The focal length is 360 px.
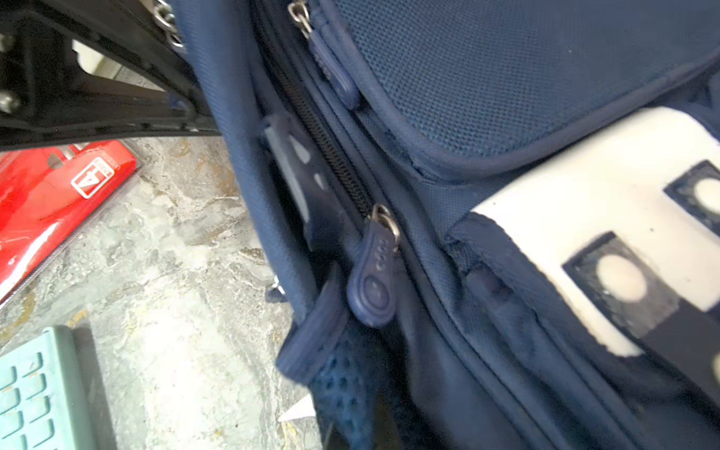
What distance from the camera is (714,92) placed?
148 millimetres

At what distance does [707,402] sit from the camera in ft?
0.277

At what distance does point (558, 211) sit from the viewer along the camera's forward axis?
0.108 meters

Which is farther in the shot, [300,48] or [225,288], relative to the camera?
[225,288]

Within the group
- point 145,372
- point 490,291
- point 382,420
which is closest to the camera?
point 382,420

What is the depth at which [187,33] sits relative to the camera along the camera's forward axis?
0.090 metres

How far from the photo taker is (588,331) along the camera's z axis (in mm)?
90

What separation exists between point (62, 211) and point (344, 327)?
0.738 feet

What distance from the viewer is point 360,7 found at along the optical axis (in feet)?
0.390

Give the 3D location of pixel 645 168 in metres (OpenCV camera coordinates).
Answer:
(0.097, -0.018, 0.121)

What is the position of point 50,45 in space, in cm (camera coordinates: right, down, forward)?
(-9.2, -5.0, 10.3)

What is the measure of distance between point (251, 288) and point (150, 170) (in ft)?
0.339

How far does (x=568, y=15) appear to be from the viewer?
144 millimetres

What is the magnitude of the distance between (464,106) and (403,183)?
31 millimetres

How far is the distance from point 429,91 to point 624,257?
2.87 inches

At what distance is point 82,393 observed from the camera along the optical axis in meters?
0.189

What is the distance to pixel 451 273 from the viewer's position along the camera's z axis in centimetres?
10.9

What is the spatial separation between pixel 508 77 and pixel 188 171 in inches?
7.70

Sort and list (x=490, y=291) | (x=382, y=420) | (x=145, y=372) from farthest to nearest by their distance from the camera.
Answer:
1. (x=145, y=372)
2. (x=490, y=291)
3. (x=382, y=420)

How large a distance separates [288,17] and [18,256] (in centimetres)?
21.3

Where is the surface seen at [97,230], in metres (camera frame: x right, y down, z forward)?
(-0.161, 0.002, 0.221)

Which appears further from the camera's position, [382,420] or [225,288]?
[225,288]

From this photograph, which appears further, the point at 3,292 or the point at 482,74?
the point at 3,292
